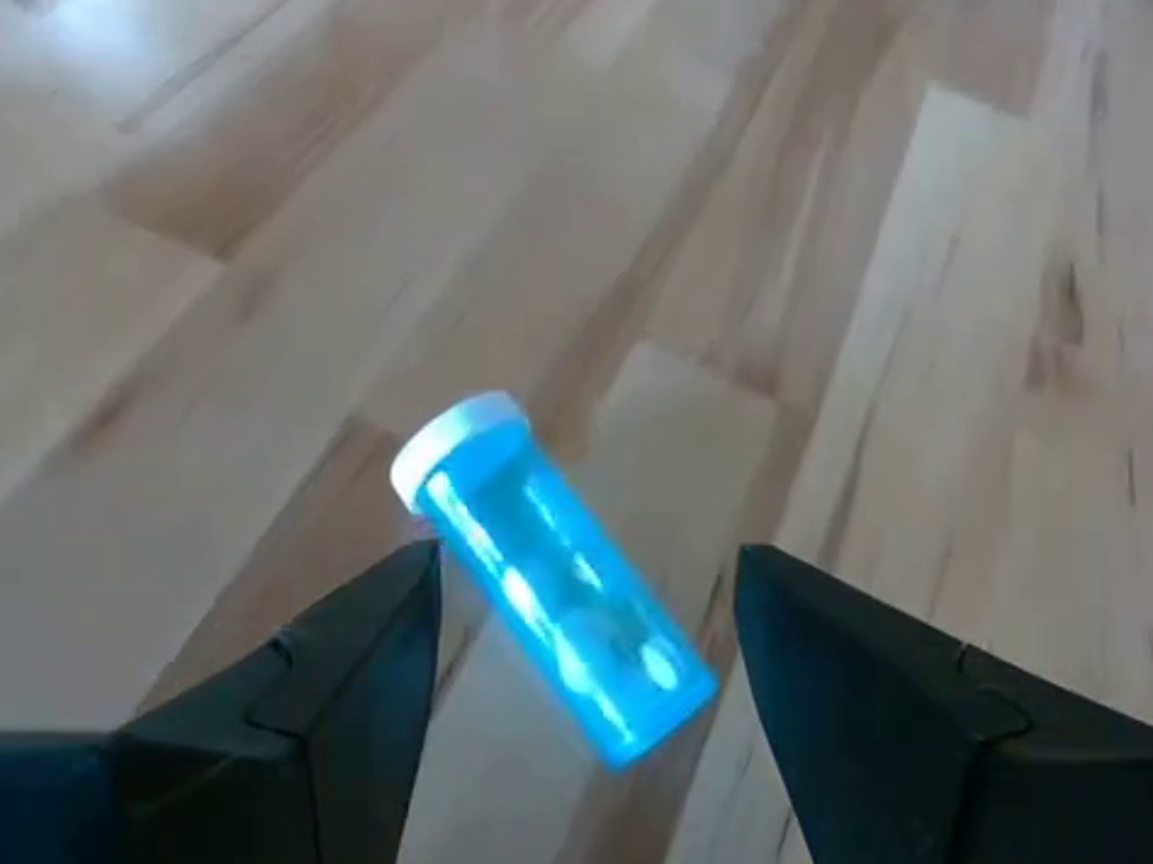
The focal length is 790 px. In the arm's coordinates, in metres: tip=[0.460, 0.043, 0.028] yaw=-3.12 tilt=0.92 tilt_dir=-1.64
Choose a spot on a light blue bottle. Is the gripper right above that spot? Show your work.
Light blue bottle: pixel (550, 585)
Where the gripper would land: (575, 635)
Error right in the picture ~ -0.004 m
Error up in the picture ~ 0.008 m
Picture right, in the arm's axes = (cos(yaw), sin(yaw)) = (cos(-3.12), sin(-3.12)) = (-1.000, -0.022)
Picture up, in the arm's axes = (-sin(yaw), cos(yaw)) = (0.022, -1.000)
Move = error right * picture right + error up * picture up = -0.004 * (-1.000, -0.022) + 0.008 * (0.022, -1.000) = (0.004, -0.008) m
Goal = tip + move = (0.460, 0.043) + (0.004, -0.008) = (0.464, 0.035) m
Distance to move = sqrt(0.004**2 + (-0.008)**2) = 0.009 m
Lined up (within 0.02 m)? 0.009 < 0.02, so yes
